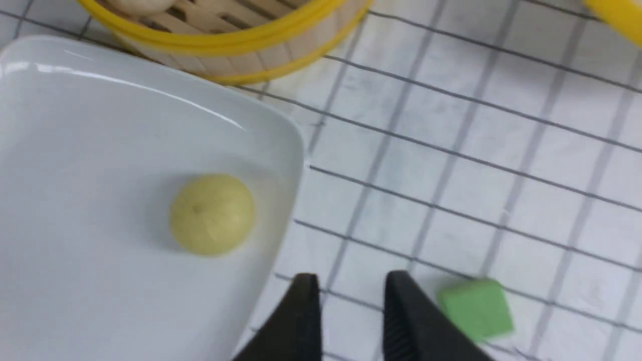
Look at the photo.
1. A robot computes the horizontal offset from the yellow bun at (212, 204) to the green cube at (473, 305) in image pixels, with x increasing rightward. Is that offset negative or positive?
[A] positive [B] negative
[A] positive
2. In which direction, right or left, would the yellow bun travel across the frame if it were brought toward the middle?
[A] left [B] right
[B] right
3. Reading the picture as a north-up map, is the green cube at (473, 305) further south than the yellow bun?
[A] no [B] yes
[B] yes
